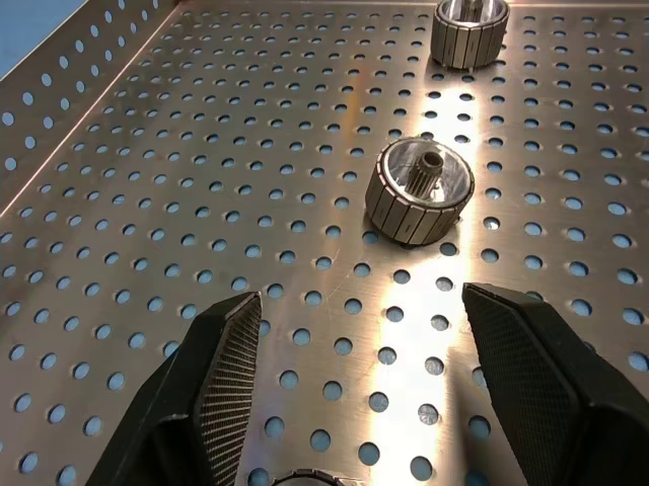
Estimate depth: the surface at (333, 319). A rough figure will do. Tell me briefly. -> Around 143 mm.
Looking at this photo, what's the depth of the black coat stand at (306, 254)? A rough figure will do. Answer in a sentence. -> I can't tell, because I don't see any black coat stand.
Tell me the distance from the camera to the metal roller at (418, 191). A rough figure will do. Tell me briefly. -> I'd estimate 144 mm.
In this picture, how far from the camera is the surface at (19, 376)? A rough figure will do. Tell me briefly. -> I'd say 146 mm.
